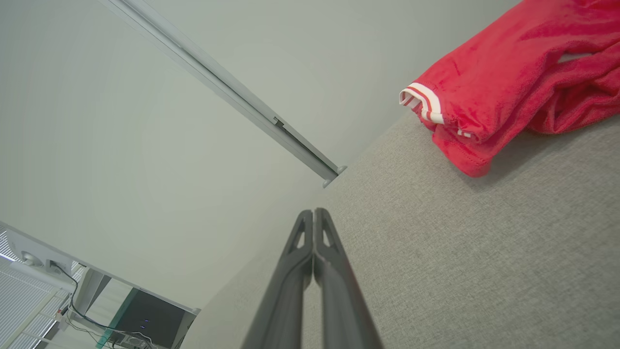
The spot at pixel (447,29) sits 59.1 cm from the camera.
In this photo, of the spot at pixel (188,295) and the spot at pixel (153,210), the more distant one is the spot at pixel (188,295).
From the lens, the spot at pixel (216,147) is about 77.5 cm away.
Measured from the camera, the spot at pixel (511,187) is 18.5 cm away.
